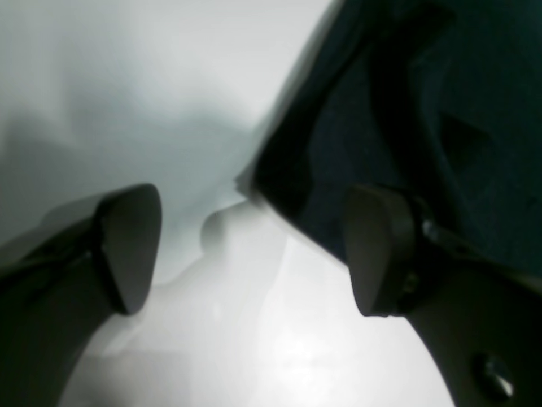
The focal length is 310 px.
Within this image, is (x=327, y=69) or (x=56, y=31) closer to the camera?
(x=56, y=31)

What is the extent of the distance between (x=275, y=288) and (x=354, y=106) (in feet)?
0.335

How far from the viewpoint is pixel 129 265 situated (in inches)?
3.34

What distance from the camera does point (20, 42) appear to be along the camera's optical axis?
0.121m

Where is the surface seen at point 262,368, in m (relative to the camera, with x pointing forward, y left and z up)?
(0.145, 0.004, -0.078)

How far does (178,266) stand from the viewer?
5.50 inches

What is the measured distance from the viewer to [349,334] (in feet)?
0.535

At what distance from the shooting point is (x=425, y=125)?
6.77 inches

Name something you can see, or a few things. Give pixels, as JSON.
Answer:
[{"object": "T-shirt", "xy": [483, 112]}]

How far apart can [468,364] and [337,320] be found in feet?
0.328

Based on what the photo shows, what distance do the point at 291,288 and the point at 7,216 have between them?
5.08 inches

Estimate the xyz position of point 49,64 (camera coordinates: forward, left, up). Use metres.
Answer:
(0.125, 0.094, 0.059)

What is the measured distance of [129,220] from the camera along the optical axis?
0.085 metres

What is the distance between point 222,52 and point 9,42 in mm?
90

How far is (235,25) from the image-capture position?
0.159 m

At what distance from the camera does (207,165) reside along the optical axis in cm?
15.1
